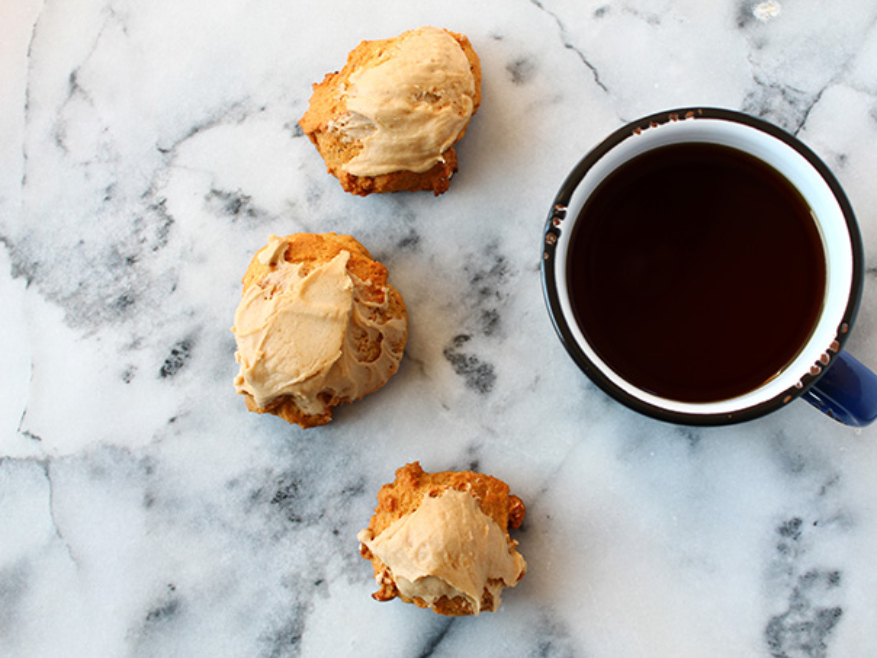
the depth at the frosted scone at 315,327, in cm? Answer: 33.7 cm
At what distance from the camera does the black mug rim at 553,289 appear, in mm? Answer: 314 mm
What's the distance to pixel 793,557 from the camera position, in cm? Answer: 35.4 cm
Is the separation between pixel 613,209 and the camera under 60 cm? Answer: yep
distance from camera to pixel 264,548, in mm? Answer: 358 mm
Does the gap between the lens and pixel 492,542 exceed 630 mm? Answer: nope
